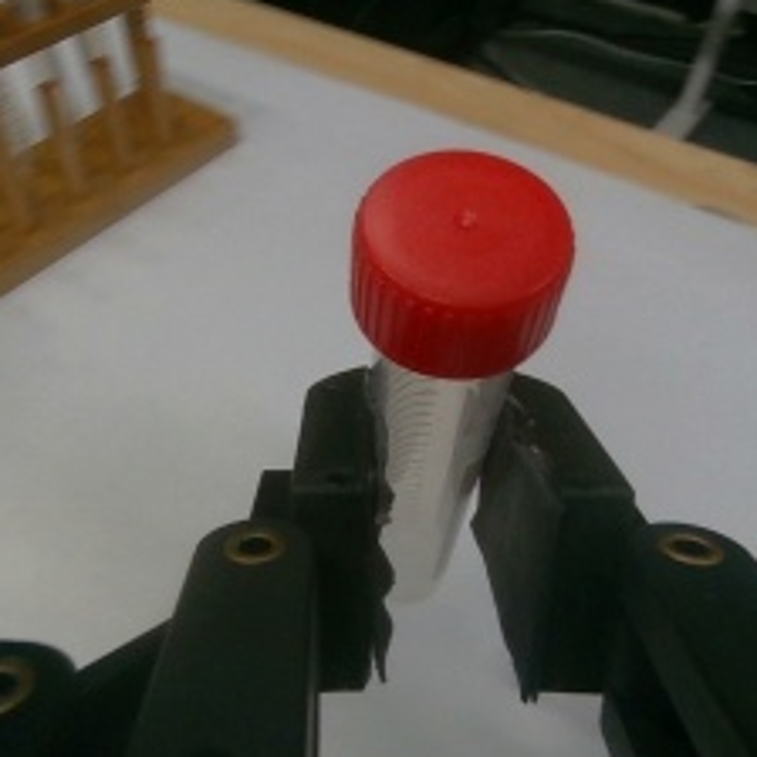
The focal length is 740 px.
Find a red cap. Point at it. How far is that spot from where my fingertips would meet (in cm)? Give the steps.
Where the fingertips would meet: at (415, 437), depth ≈ 11.2 cm
Red cap: at (461, 221), depth ≈ 6.5 cm
Forward = object depth - fingertip depth = 6.5 - 11.2 = -4.7 cm
Right of the fingertips ≈ 0.0 cm
Down from the fingertips ≈ -2.2 cm
Total distance = √(forward² + right² + down²) = √((-4.7)² + 0.0² + (-2.2)²) = 5.2 cm
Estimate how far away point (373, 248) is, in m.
0.064
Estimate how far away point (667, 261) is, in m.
0.364
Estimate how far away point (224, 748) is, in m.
0.049
